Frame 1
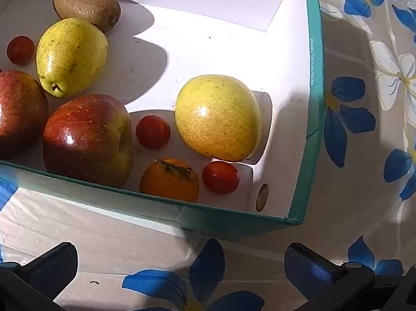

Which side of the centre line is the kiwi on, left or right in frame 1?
Left
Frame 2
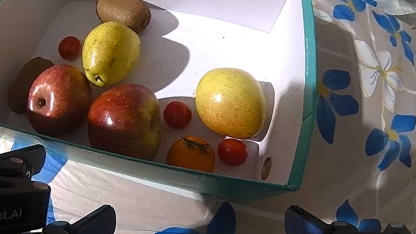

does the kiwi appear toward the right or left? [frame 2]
Left
